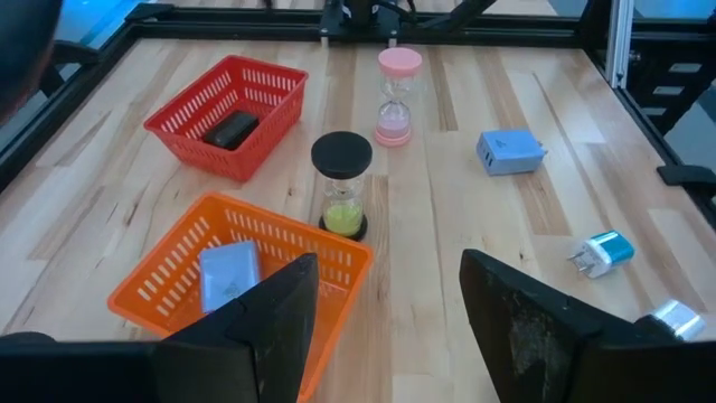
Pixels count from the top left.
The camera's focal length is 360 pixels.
A curtain drawn across the picture starting from the left side would cover which first, the light-blue block at (x=229, y=272) or the black-capped hourglass at (x=340, y=184)?
A) the black-capped hourglass
B) the light-blue block
B
Which side edge of the image, left or right, would the light-blue block at (x=229, y=272) reach first if pushed sideways along the shortest route out?
A) left
B) right
A
